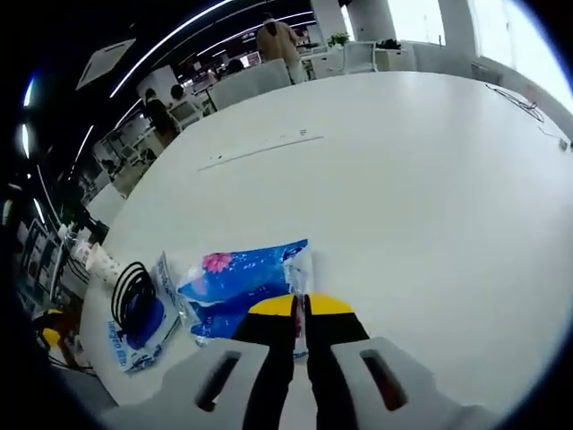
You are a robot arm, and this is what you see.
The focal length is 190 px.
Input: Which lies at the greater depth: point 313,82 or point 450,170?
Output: point 313,82
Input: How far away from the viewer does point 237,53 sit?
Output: around 223.4cm
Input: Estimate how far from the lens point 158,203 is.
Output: around 37.7cm
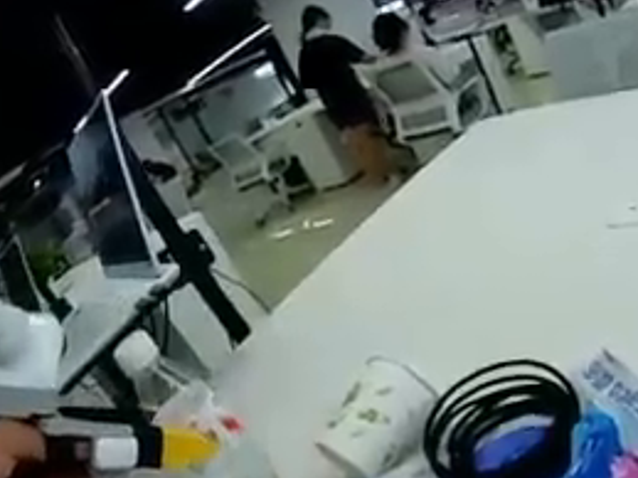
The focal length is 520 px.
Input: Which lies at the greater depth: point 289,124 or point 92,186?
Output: point 289,124
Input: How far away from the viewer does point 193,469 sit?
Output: around 35.4cm
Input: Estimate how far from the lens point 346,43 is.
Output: around 369.1cm
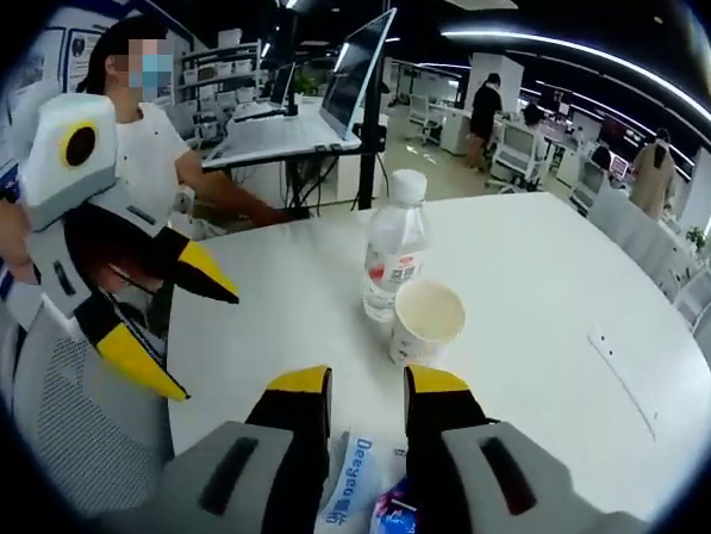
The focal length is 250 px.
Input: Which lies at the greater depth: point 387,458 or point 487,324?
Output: point 487,324
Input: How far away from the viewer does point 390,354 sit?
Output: around 26.5cm
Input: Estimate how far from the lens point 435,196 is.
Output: around 236.9cm
